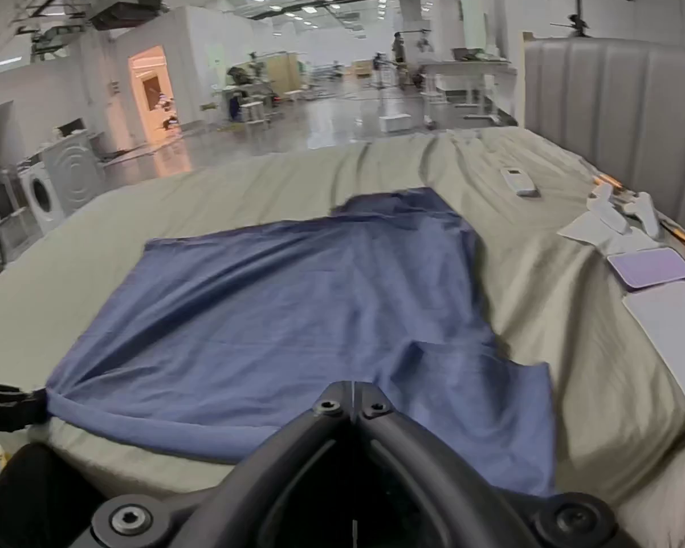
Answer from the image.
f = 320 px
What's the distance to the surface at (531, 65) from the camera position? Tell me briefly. 82.4 cm, roughly.
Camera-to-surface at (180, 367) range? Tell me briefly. 36.2 cm from the camera.
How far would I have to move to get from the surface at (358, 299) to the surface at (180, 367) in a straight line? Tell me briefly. My estimate is 24.6 cm.
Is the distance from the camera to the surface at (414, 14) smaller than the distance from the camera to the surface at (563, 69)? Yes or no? no
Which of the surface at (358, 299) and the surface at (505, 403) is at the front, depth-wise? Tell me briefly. The surface at (505, 403).
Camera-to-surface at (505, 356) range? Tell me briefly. Roughly 30.2 cm.
